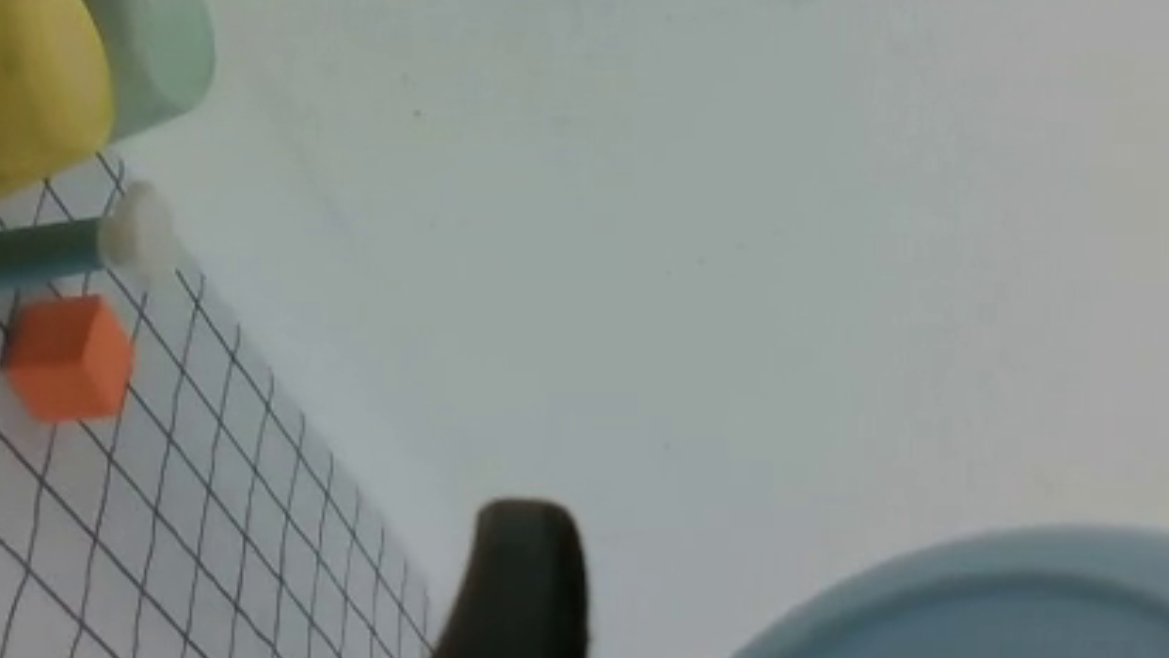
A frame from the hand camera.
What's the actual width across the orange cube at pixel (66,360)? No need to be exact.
54 mm
